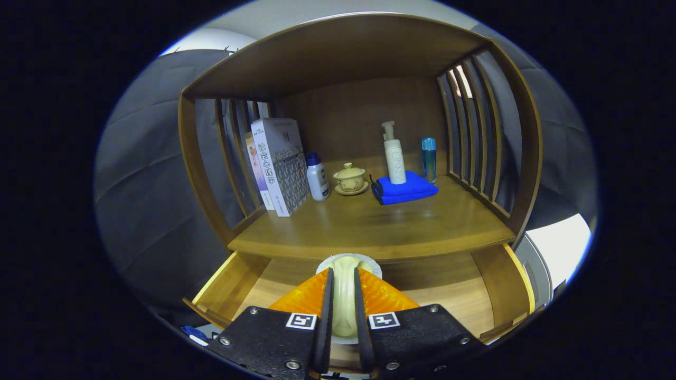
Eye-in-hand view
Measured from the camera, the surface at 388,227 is 27.8 cm away.
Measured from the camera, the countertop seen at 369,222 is 30.3 cm away.
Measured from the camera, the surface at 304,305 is 8.1 cm away.
